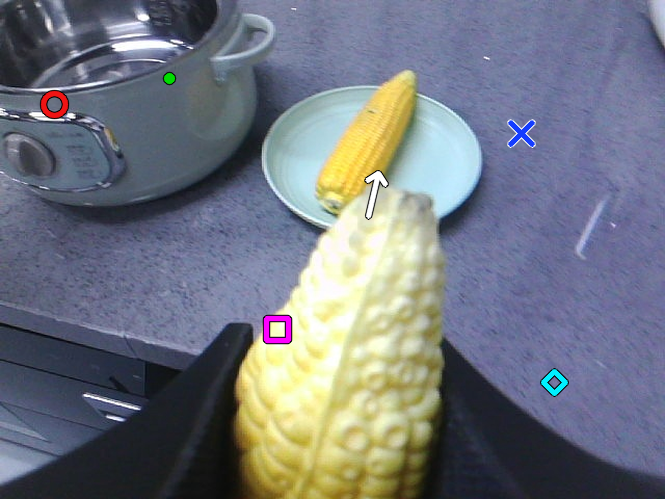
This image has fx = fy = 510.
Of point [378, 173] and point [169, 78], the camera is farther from point [378, 173].
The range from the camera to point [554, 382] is 0.363 metres.
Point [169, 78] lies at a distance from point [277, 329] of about 0.339 metres.
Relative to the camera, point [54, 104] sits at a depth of 0.352 metres.
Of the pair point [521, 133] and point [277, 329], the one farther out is point [521, 133].
